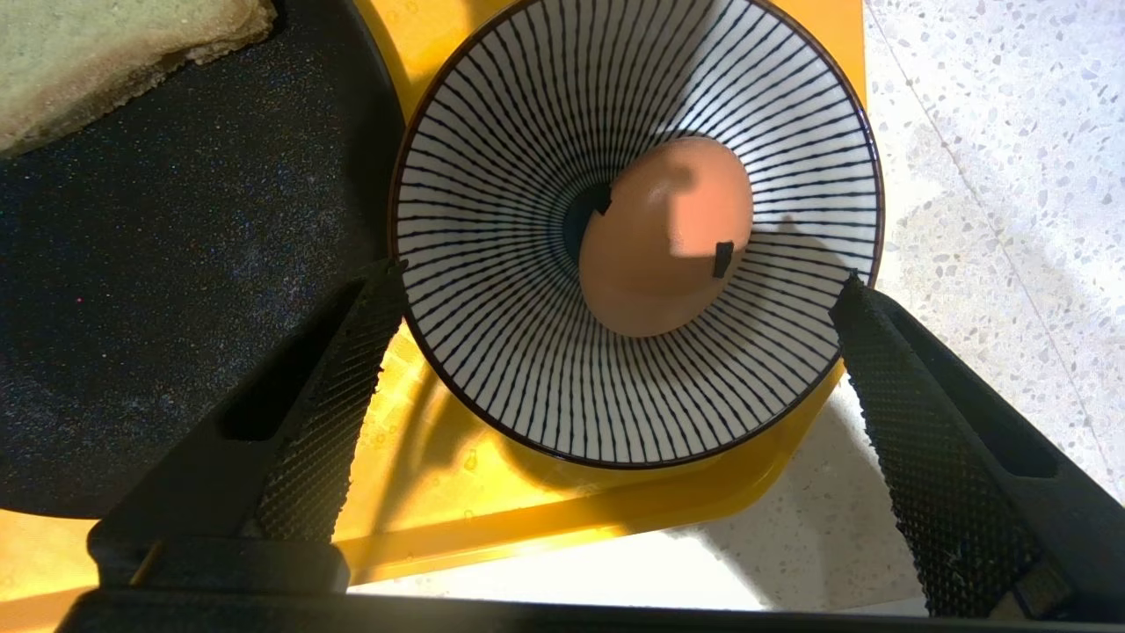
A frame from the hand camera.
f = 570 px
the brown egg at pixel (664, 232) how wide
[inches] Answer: 1.5 in
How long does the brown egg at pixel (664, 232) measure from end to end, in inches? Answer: 2.3 in
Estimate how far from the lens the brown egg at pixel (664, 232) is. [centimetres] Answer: 14.4 cm
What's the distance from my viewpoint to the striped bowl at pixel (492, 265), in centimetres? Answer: 15.9 cm
